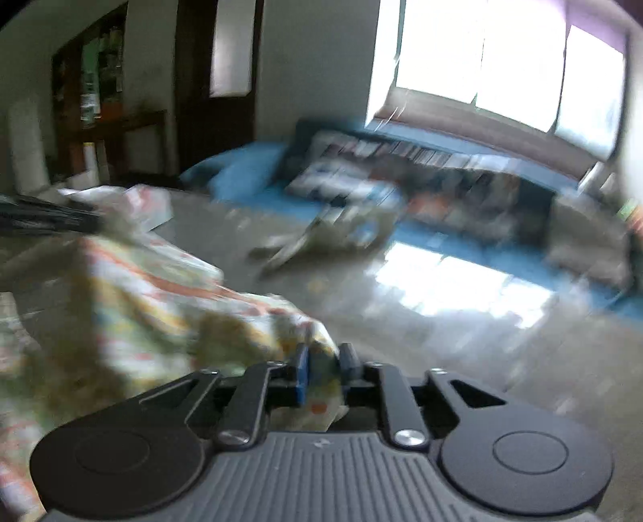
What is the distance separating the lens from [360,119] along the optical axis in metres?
1.606

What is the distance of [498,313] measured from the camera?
340 mm

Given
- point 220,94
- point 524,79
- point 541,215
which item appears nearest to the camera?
point 541,215

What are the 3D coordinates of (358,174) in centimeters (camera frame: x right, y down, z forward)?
(19.3, -54.5, 149.2)

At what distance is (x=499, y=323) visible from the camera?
32.3 cm

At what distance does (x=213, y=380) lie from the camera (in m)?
0.083

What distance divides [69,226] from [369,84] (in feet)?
5.801

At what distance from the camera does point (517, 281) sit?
15.88 inches

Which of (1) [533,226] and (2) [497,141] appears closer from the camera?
(1) [533,226]

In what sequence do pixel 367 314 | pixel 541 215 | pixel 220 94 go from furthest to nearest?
pixel 220 94 > pixel 541 215 > pixel 367 314

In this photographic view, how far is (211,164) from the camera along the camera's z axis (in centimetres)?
122.1

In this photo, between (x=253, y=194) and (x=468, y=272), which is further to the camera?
(x=253, y=194)

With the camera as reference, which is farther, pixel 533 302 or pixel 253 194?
pixel 253 194

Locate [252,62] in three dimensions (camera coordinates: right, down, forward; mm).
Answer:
(-467, -1468, 1601)

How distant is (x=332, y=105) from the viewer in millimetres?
1611

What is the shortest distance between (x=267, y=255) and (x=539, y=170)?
187.1cm

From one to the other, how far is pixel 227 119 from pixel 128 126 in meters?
0.841

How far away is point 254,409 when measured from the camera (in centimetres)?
6.7

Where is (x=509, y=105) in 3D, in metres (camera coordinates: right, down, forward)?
(1.465, -1.355, 1.687)

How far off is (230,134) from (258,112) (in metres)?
0.494

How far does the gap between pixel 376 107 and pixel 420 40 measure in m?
0.848

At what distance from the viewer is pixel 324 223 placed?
0.412 metres

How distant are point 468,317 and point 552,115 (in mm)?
2433
